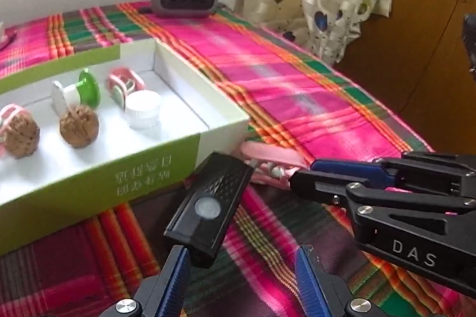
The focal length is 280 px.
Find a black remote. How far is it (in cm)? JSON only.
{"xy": [198, 225], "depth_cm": 12.7}
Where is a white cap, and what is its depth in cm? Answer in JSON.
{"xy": [143, 104], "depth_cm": 18.3}
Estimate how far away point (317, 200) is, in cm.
15.3
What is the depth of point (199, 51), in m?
0.311
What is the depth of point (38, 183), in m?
0.141
